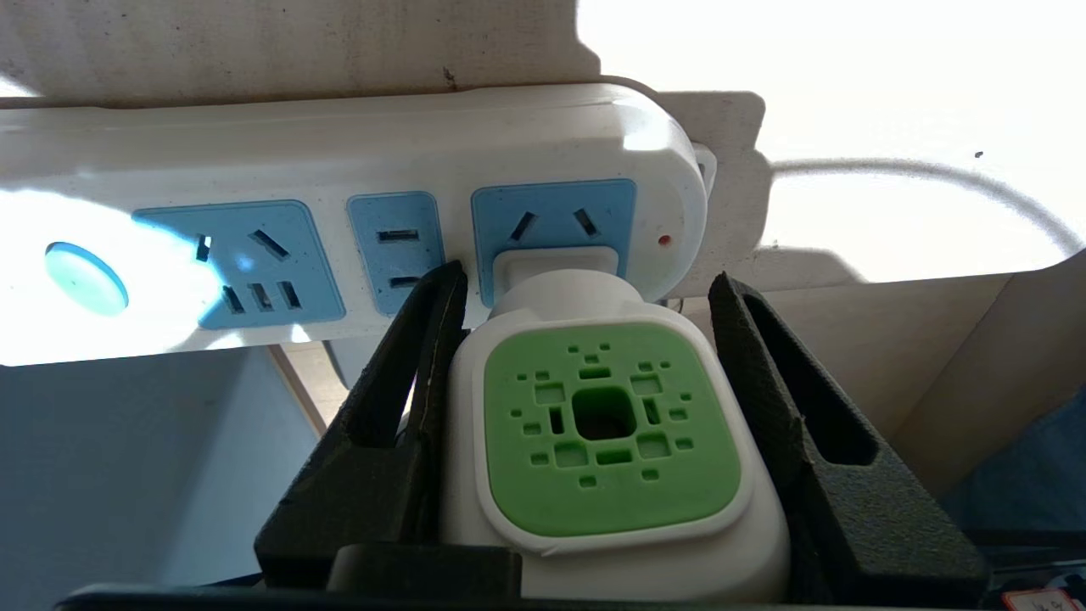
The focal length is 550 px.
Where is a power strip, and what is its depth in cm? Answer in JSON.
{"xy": [235, 226], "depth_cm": 12.7}
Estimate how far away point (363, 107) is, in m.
0.126
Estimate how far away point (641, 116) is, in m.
0.125
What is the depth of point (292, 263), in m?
0.136
